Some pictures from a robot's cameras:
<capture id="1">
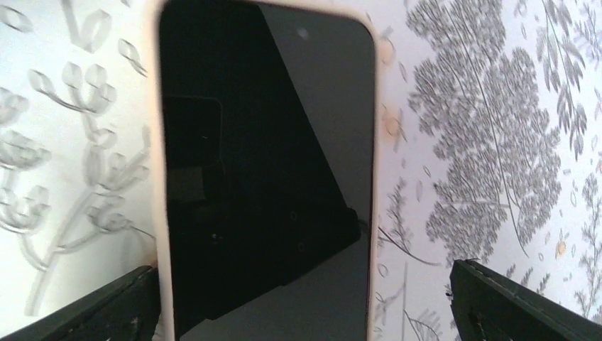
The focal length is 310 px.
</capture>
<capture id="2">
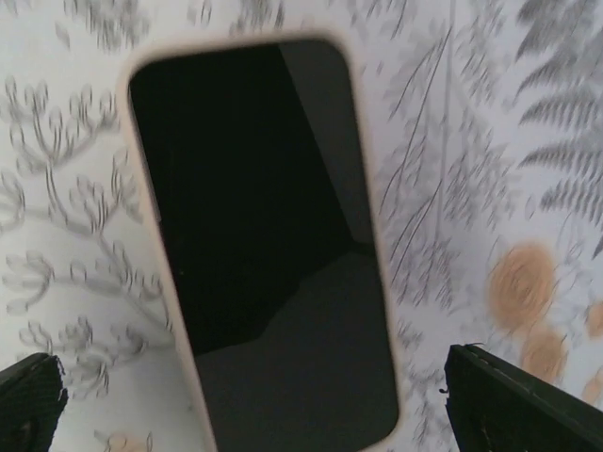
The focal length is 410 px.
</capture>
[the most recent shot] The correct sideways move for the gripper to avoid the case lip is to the right.
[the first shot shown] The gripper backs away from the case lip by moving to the right.
